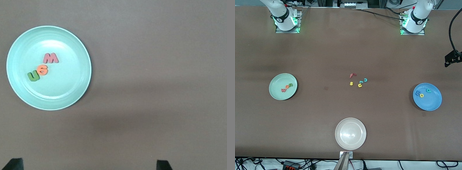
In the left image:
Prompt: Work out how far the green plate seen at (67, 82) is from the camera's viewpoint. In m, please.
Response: 0.544 metres

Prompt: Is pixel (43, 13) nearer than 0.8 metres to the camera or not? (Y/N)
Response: Y

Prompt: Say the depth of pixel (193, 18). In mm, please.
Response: 524 millimetres

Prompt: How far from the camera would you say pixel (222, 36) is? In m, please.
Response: 0.532 metres

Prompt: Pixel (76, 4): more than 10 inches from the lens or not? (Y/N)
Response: Y

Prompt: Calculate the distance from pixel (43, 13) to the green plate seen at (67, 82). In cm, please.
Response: 17.2 centimetres

